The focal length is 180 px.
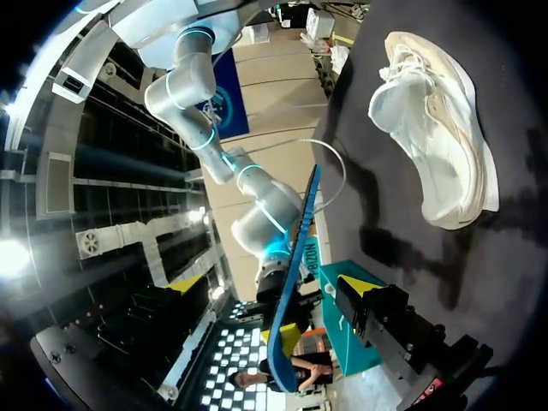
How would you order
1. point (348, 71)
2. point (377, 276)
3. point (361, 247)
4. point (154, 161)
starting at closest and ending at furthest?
point (348, 71) → point (377, 276) → point (361, 247) → point (154, 161)

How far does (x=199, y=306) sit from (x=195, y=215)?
8.038m

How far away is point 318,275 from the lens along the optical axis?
1.603 metres

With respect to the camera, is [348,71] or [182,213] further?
[182,213]

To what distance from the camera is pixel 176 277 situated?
598.5cm

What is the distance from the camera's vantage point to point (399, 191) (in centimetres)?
31.9

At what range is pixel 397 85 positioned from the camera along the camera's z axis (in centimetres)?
9.4

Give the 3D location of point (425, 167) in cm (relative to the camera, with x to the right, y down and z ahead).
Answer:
(18.5, -5.1, 15.7)

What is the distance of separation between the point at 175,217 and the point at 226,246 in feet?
17.186

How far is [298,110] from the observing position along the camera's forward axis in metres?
2.054

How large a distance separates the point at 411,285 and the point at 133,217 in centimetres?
629.6

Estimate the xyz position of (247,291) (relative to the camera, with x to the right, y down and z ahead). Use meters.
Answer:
(-0.380, 1.271, 2.596)

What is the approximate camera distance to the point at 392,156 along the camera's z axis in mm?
318

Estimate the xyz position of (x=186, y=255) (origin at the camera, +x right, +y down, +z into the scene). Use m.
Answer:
(-3.603, 1.920, 6.811)

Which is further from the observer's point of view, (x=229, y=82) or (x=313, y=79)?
(x=313, y=79)

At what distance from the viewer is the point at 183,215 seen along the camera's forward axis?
710.5 cm

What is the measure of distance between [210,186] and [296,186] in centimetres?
110.3

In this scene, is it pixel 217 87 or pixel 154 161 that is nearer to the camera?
pixel 217 87

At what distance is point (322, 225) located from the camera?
156.9 centimetres

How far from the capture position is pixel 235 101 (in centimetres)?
163.2

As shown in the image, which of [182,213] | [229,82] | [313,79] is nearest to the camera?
[229,82]

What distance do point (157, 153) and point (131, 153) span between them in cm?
124.9

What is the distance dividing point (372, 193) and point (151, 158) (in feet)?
22.850
